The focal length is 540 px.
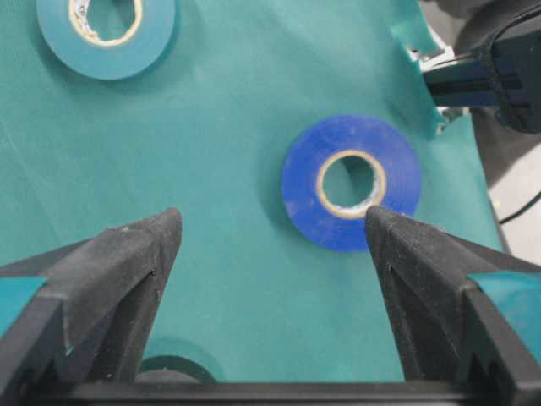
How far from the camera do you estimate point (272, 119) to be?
1.002 ft

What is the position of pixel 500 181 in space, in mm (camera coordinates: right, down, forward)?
(137, -13, 319)

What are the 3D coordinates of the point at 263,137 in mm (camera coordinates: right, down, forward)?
(-3, -37, 307)

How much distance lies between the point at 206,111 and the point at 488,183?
6.73 inches

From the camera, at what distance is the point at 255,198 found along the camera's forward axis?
0.312 m

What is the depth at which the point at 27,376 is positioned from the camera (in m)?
0.083

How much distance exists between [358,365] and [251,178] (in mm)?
131

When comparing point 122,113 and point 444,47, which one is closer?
point 444,47

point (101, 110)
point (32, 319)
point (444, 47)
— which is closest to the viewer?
point (32, 319)

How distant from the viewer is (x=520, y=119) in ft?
0.570

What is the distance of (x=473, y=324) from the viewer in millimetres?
91

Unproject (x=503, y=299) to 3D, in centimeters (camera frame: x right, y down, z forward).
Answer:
(4.0, 1.6, 9.2)

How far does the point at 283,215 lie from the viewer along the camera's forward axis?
0.313 meters

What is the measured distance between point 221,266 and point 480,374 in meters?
0.237

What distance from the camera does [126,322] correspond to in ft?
0.439

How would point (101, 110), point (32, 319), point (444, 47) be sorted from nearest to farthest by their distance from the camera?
1. point (32, 319)
2. point (444, 47)
3. point (101, 110)

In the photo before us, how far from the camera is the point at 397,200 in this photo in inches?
11.57

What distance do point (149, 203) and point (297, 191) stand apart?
0.286 feet

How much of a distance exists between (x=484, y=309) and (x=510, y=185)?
255mm

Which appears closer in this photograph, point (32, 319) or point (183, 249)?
point (32, 319)

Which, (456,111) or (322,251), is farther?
(322,251)

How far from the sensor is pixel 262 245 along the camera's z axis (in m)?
0.316

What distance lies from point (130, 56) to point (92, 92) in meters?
0.037
